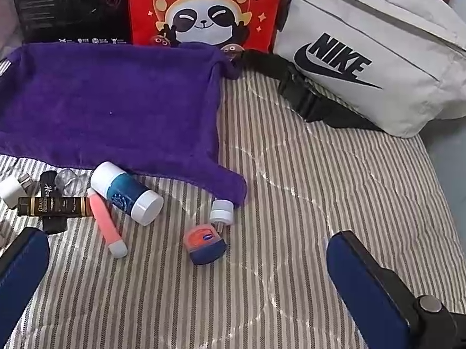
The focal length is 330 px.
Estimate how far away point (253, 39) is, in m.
0.505
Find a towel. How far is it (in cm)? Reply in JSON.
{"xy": [82, 106], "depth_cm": 44.6}
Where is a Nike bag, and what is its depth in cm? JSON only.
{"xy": [377, 39], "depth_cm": 36.6}
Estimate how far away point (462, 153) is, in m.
0.442
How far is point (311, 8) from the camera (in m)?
0.423
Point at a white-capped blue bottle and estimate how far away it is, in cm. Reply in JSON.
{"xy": [139, 202], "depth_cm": 31.3}
